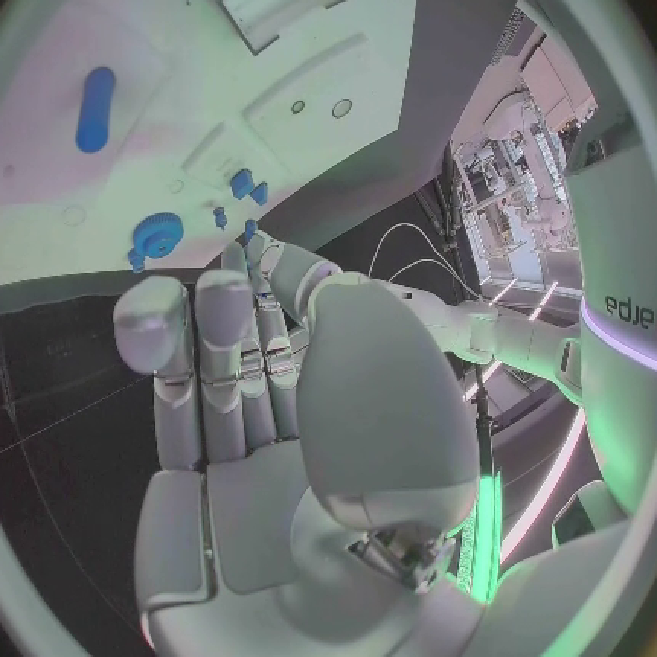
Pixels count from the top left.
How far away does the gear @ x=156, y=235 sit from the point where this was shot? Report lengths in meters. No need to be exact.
That's 0.16 meters.
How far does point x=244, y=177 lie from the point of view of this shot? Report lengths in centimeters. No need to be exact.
Looks like 17 centimeters.
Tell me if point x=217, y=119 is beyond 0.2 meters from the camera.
Nope.
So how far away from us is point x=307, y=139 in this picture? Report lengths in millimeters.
It's about 184 millimeters away.
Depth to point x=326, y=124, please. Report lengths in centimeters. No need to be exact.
Roughly 17 centimeters.
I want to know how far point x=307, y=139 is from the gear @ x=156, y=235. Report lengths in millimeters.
Just about 186 millimeters.
